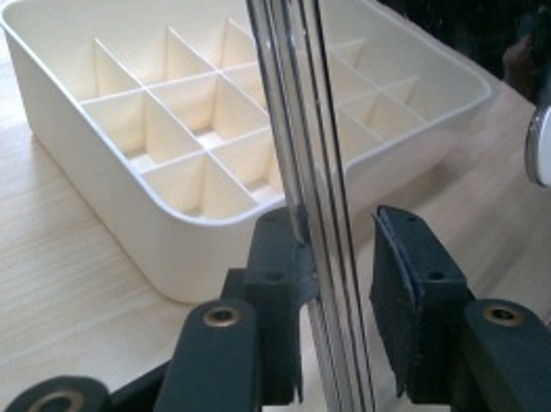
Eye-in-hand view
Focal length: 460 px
(1) For this image, is the camera closer to the point at (17,157) or not, when compared with the box @ (89,174)?
Solution: no
(2) nearer the camera? the point at (248,84) or the point at (275,231)
Use a full sentence.
Solution: Of the point at (248,84) and the point at (275,231), nearest the camera position is the point at (275,231).
(3) Between the point at (342,383) and the point at (149,3), which is further from where the shot was taken? Use a full sentence.
Solution: Of the point at (149,3) and the point at (342,383), the more remote from the camera is the point at (149,3).
(4) need distance the point at (275,231) to the box @ (89,174)
Use a full sentence.
Solution: Between the point at (275,231) and the box @ (89,174), the distance is 183mm.
